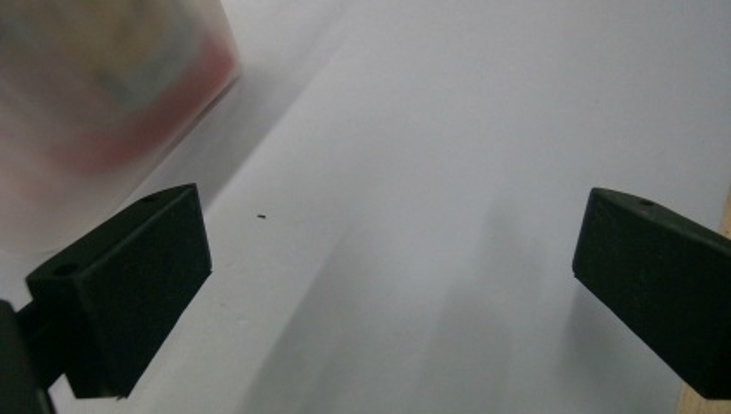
In this picture, how far from the camera is the bin seen at (106,112)?
Answer: From the lens, the bin seen at (106,112) is about 13.8 cm away.
How much extra distance from the camera does the surface at (542,178) have compared with the surface at (668,307)?
Answer: In this image, the surface at (542,178) is behind the surface at (668,307) by roughly 7.5 cm.
Less than 10 cm from the camera: is that where the surface at (535,64) is?
Answer: No
How far away does the surface at (430,131) sit from the point where this was shot?
Answer: The camera's distance to the surface at (430,131) comes out to 15.9 cm.
Length of the straight line joining the surface at (464,28) and the bin seen at (106,112)?
Answer: From the surface at (464,28) to the bin seen at (106,112) it is 16.5 cm.
When you look at this picture and think about how far things are from the camera, which would you say is nearer, the surface at (533,292) or the surface at (464,28)?
Answer: Of the surface at (533,292) and the surface at (464,28), nearest the camera position is the surface at (533,292).
Range to the surface at (474,250)?
Answer: Relative to the camera, the surface at (474,250) sits at a depth of 13.0 cm.
